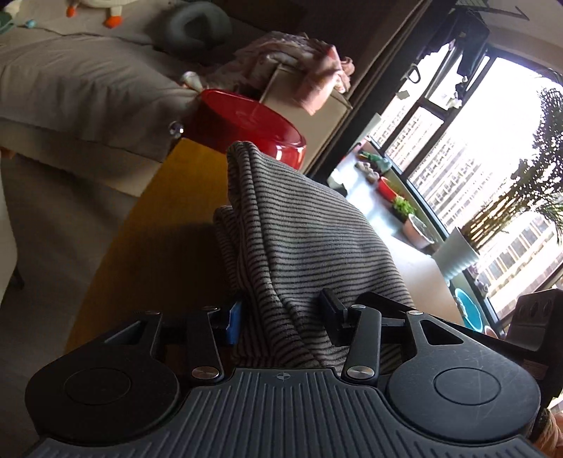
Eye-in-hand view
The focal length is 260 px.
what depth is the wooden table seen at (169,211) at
Estimated at 0.216 m.
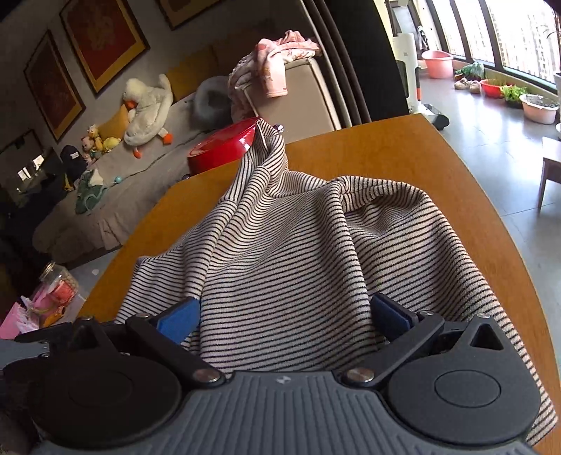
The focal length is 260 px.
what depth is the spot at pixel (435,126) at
Estimated at 1.320 m.
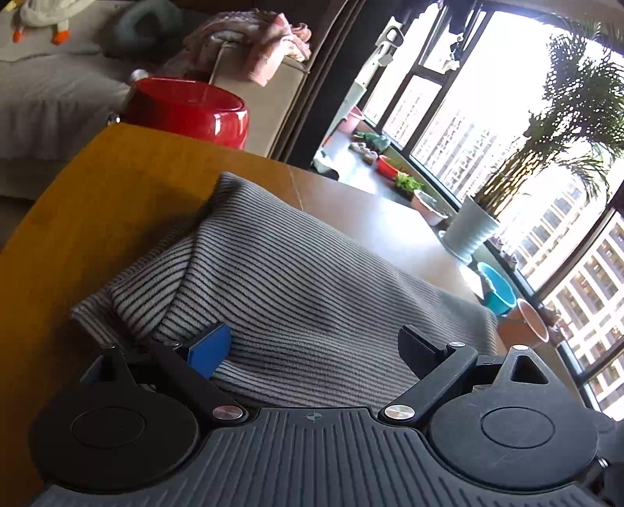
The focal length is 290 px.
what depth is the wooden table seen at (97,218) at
Estimated at 0.183 m.
